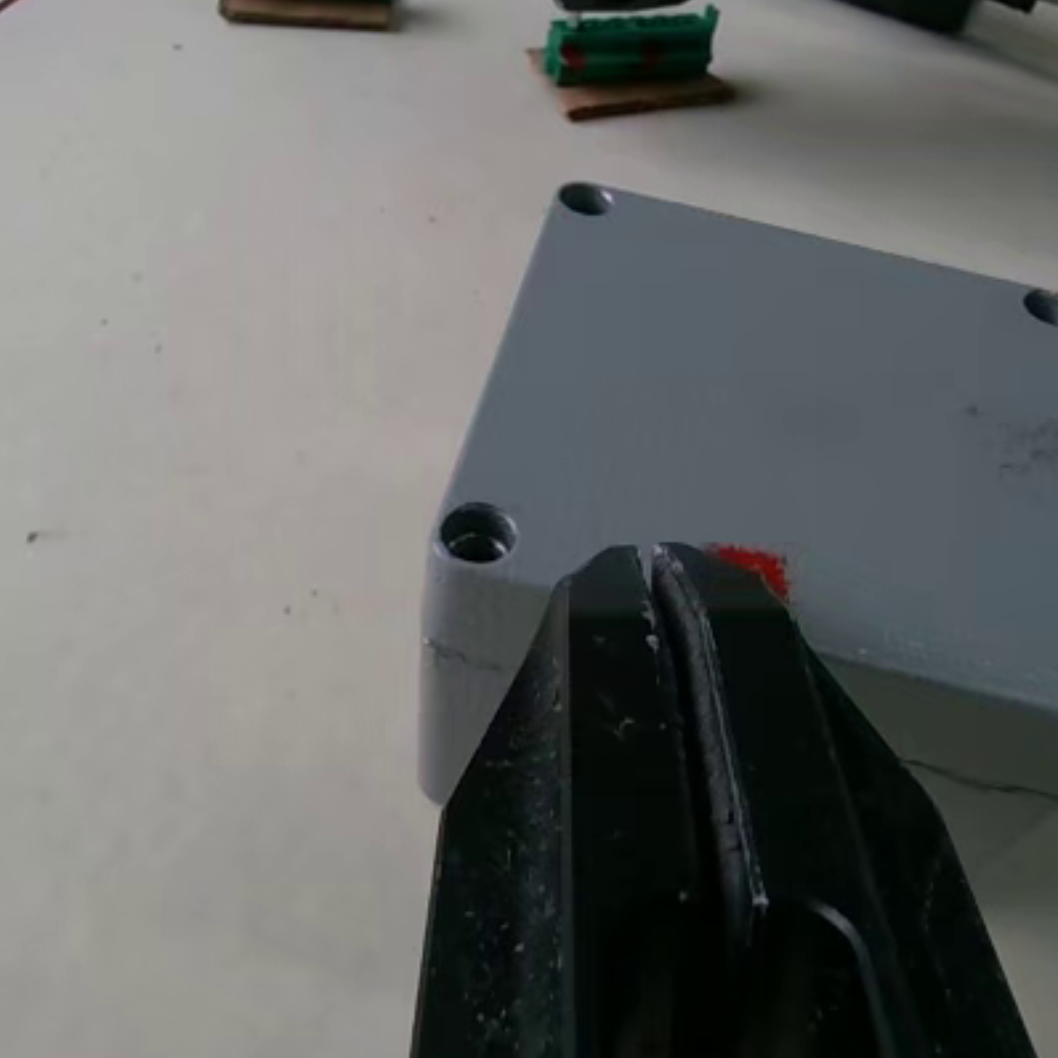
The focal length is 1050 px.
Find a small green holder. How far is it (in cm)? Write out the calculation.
Location: (631, 46)
Edges: (542, 51), (709, 43)
Span in the image = √((709 − 542)² + (51 − 43)²) = 167 px
Actual span ≈ 4.4 cm
Distance = focal length × actual span ÷ span in the image = 1050 × 4.4 ÷ 167 = 27.7 cm
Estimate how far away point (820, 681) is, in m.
0.080
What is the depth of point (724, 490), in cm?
11.3
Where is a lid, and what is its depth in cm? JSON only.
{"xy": [801, 431], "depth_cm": 12.0}
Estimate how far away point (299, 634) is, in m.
0.159
